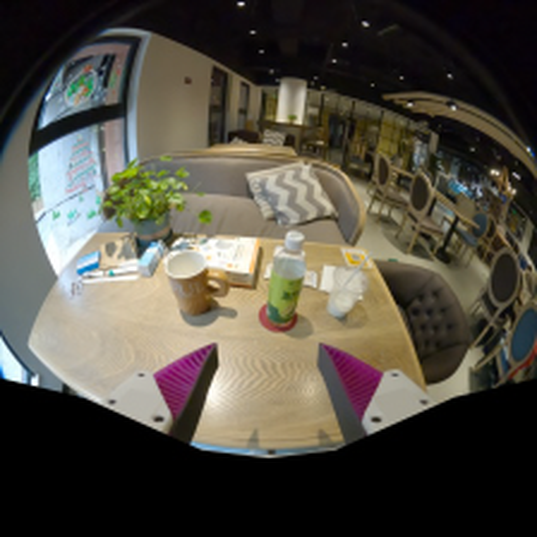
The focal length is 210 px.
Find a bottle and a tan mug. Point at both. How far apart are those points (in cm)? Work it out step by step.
Bottle: at (288, 274), depth ≈ 35.8 cm
Tan mug: at (195, 291), depth ≈ 40.2 cm
Difference across the image ≈ 18.6 cm
Depth difference = 40.2 - 35.8 = 4.4 cm
Total distance = √(difference across the image² + depth difference²) = √(18.6² + 4.4²) = 19.1 cm
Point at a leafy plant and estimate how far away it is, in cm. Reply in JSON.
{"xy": [137, 195], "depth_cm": 50.3}
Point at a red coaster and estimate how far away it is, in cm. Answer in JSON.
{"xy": [264, 320], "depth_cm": 47.0}
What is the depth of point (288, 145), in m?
3.581
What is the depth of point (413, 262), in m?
2.059
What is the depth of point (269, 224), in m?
1.254
